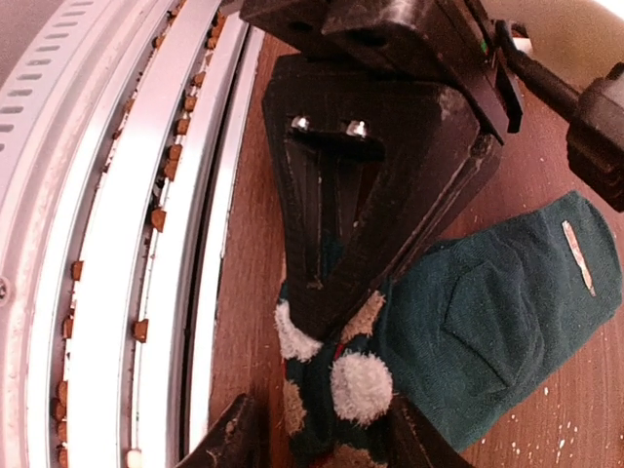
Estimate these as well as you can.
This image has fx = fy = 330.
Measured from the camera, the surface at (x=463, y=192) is 89 mm away.
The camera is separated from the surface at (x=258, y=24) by 75 mm.
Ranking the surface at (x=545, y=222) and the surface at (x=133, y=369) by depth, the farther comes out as the surface at (x=545, y=222).
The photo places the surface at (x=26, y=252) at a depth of 94 mm.
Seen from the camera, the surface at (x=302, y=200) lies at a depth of 100 mm.
